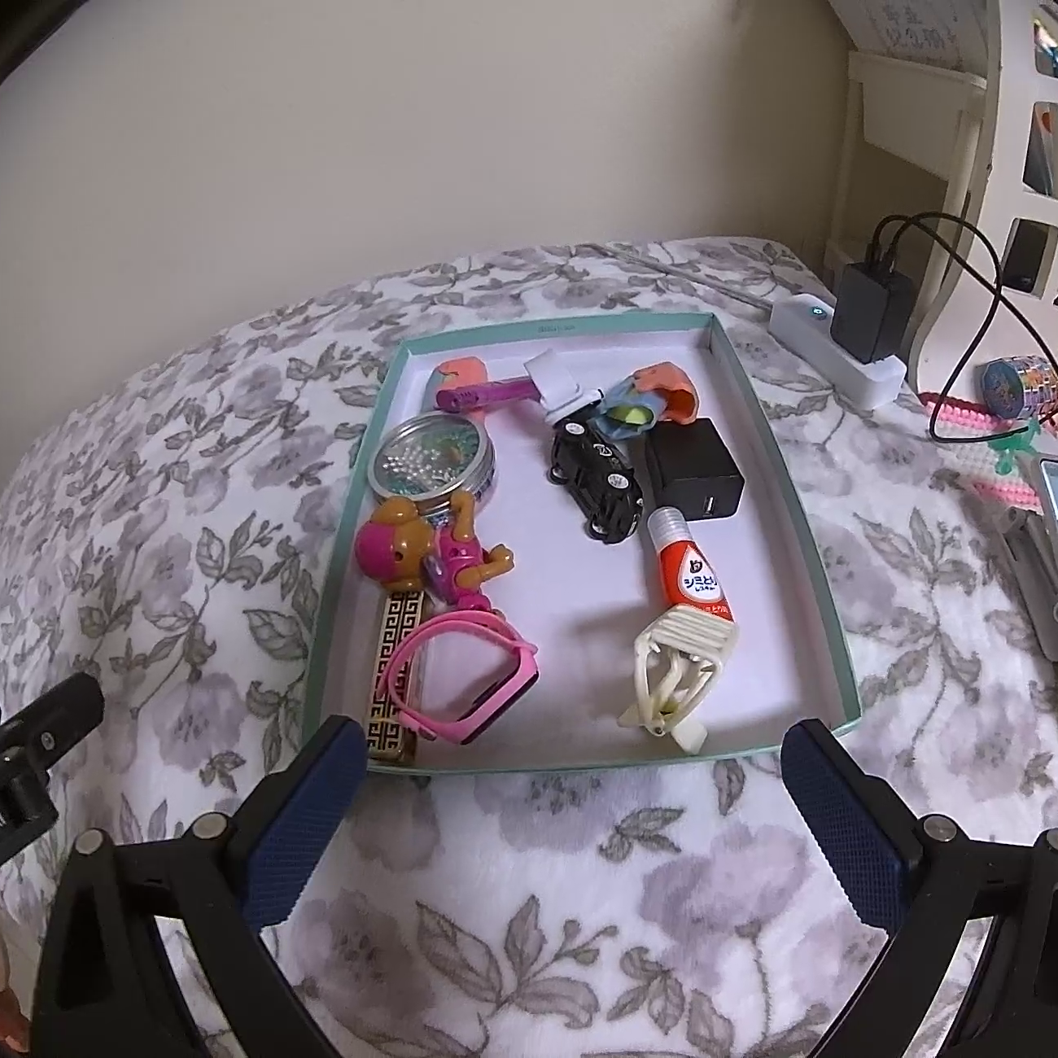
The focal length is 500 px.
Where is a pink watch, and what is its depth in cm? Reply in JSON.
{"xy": [486, 626], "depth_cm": 21.4}
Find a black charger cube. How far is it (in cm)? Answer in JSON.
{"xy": [693, 475], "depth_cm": 23.5}
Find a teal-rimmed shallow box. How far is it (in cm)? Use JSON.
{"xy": [581, 596], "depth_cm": 24.0}
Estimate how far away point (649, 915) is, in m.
0.16
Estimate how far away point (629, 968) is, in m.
0.15
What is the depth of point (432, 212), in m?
0.43
